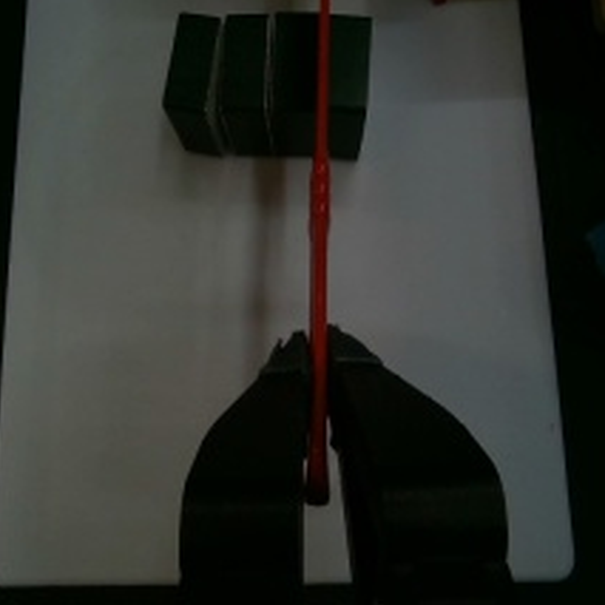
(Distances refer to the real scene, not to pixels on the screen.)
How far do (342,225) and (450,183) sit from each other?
0.057 metres

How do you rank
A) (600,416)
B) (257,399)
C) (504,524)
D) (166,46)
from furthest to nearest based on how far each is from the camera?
(166,46) → (600,416) → (257,399) → (504,524)

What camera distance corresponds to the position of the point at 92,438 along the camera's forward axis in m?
0.214

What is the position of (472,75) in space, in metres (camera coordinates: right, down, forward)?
(0.088, -0.088, 0.233)

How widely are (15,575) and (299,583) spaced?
20.4cm

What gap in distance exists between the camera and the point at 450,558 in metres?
0.072

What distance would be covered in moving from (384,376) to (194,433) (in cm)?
13.6

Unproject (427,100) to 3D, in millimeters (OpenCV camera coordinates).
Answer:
(64, -78, 231)

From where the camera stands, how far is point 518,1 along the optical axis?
9.38 inches

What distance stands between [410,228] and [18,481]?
0.216 m

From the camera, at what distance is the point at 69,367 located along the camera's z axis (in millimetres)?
219

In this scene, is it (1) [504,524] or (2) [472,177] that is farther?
(2) [472,177]

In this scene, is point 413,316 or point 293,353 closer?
point 293,353

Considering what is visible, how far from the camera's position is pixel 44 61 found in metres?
0.241

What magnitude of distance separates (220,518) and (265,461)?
0.036 feet

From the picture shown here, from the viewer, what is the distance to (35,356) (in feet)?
0.722

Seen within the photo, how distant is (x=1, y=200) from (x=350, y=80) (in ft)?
0.618

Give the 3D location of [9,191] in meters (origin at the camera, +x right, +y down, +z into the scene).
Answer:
(-0.157, -0.044, 0.232)

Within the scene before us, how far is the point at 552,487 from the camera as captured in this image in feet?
0.677

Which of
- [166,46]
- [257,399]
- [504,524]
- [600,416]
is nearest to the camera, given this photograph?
[504,524]

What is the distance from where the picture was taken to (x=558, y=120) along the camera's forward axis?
22.9cm

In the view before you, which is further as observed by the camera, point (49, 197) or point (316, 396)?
point (49, 197)

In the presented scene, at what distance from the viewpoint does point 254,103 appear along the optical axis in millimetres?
198
